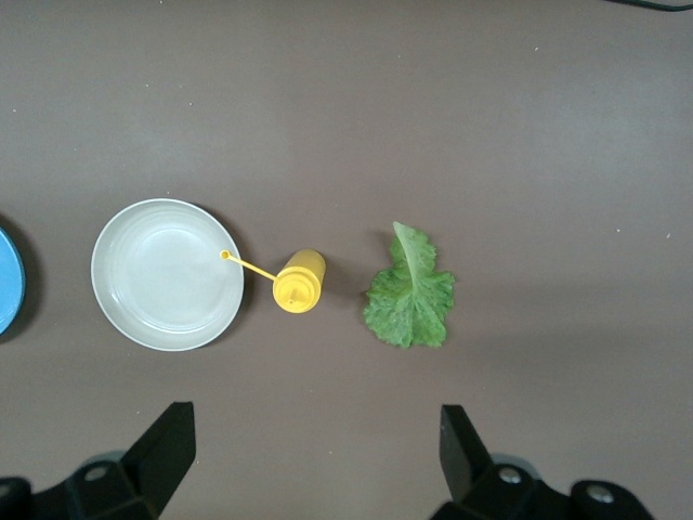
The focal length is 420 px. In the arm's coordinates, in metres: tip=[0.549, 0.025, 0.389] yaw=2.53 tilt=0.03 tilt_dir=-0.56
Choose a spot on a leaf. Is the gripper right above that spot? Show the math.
Leaf: at (409, 295)
Where the gripper would land: (348, 272)
Gap right in the image ≈ 0.078 m
Gap up in the image ≈ -0.026 m
Image right, in the arm's axes = (cos(yaw), sin(yaw)) = (cos(2.53), sin(2.53)) = (-0.819, 0.574)
Image up, in the arm's axes = (-sin(yaw), cos(yaw)) = (-0.574, -0.819)
Move = gap right * image right + gap up * image up = 0.078 * (-0.819, 0.574) + (-0.026) * (-0.574, -0.819) = (-0.049, 0.066) m
Target = tip + move = (0.549, 0.025) + (-0.049, 0.066) = (0.500, 0.091) m
Length of the move = sqrt((-0.049)^2 + 0.066^2) = 0.082 m
Lined up (within 0.02 m)? 0.082 >= 0.02, so no
